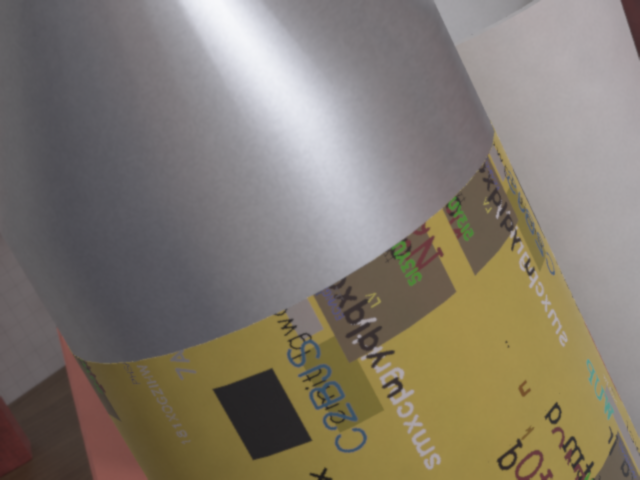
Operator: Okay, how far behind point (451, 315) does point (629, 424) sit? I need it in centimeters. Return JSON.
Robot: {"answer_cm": 3.1}
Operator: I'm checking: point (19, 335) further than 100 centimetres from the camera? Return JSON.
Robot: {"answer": true}
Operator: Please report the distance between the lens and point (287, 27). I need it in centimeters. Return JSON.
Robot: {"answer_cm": 17.6}
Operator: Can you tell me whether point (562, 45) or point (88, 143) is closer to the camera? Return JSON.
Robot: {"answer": "point (88, 143)"}
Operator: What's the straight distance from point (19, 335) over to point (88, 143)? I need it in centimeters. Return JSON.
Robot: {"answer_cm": 290.7}
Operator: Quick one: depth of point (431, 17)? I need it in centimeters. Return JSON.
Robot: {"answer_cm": 19.1}
